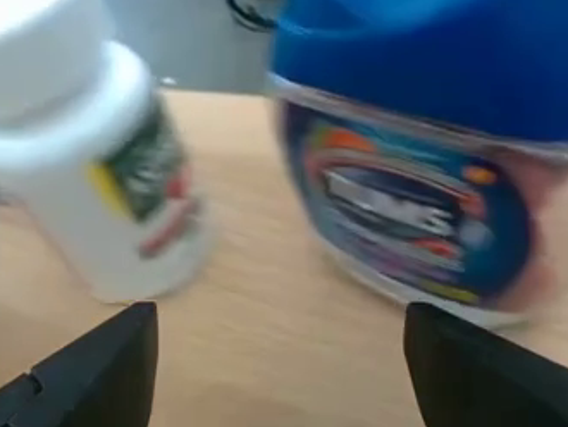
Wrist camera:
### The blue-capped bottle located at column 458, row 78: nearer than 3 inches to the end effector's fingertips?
yes

